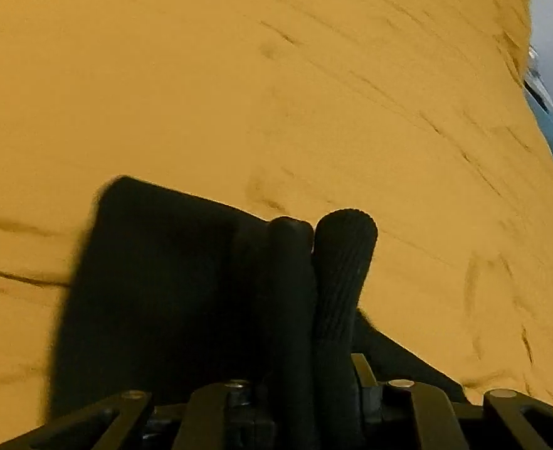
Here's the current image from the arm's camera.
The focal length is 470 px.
Input: Of the surface at x=512, y=276 and the surface at x=234, y=34, which lies nearer to the camera? Use a full sentence.
Output: In this photo, of the surface at x=512, y=276 and the surface at x=234, y=34, the one closer to the camera is the surface at x=234, y=34.
Input: Could you estimate how far the surface at x=373, y=169 is from the camera? In inches, please. Use a full sentence.
Output: The camera is separated from the surface at x=373, y=169 by 17.6 in.
Input: How far off is the surface at x=110, y=175 from whoever took this picture? In inches, please. Tell me briefly.
Output: The surface at x=110, y=175 sits 10.9 in from the camera.
Input: How far away from the viewer does the surface at x=17, y=273 sit? In inches, please. Use a full sentence.
Output: The range from the camera to the surface at x=17, y=273 is 8.5 in.
Input: Estimate the distance between the camera and the surface at x=113, y=93. In inches, please. Use a full sentence.
Output: In this image, the depth of the surface at x=113, y=93 is roughly 11.9 in.
Input: Need depth of the surface at x=192, y=127 from the camera. In inches, please. Use a full sentence.
Output: Relative to the camera, the surface at x=192, y=127 sits at a depth of 13.1 in.
